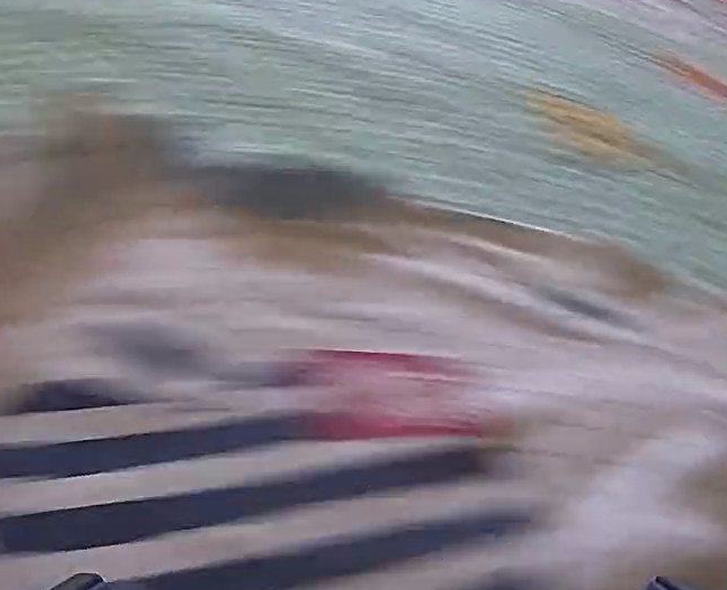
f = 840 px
* **camera distance the spot at pixel (391, 77) minus the spot at pixel (691, 344):** 19 centimeters
* **range offset the spot at pixel (585, 62) behind the spot at pixel (30, 569):** 50 centimeters
* **distance camera to the spot at pixel (28, 371):** 24 centimeters
* **depth at the spot at pixel (577, 544):** 23 centimeters
* **Distance (the spot at pixel (577, 544), the spot at pixel (585, 62)):** 55 centimeters
* **the spot at pixel (706, 288) observed depth:** 40 centimeters
* **point-to-point distance the spot at pixel (391, 77)–the spot at pixel (691, 344):** 28 centimeters
